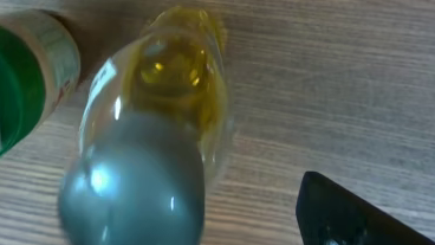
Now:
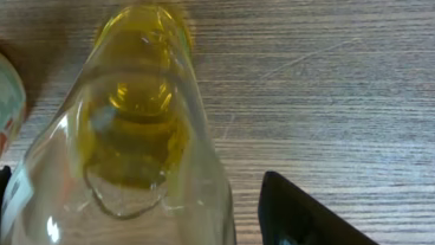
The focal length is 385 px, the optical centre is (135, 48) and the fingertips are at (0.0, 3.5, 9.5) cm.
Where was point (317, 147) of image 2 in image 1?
[315, 156]
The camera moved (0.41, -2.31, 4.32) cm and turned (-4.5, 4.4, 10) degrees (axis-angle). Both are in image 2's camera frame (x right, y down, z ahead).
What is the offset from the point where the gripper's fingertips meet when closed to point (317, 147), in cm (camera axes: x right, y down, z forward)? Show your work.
In image 1: (315, 156)
Lens distortion: small
Without the rotation = (315, 156) rotated by (4.5, -4.4, -10) degrees = (290, 93)
Parallax in y = 93 - 147 = -54 px
Pixels from centre = 93 - 48 = 45 px
Depth = (focal length · move down - pixels from centre · move ahead) / parallax = (385 · (-2.31) - 45 · 4.32) / (-54) = (-889.35 - 194.4) / (-54) = -1083.75 / (-54) = 20.1 cm
Right of the camera = (x - centre x) · depth / focal length = (317 - 135) · 20.1 / 385 = 9.5 cm
Down from the camera = (y - centre y) · depth / focal length = (147 - 48) · 20.1 / 385 = 5.2 cm
Offset = (right, down, depth) - fingertips = (9.5, 5.2, 20.1) - (0.0, 3.5, 9.5) = (9.5, 1.7, 10.6) cm
Between the fingers? no
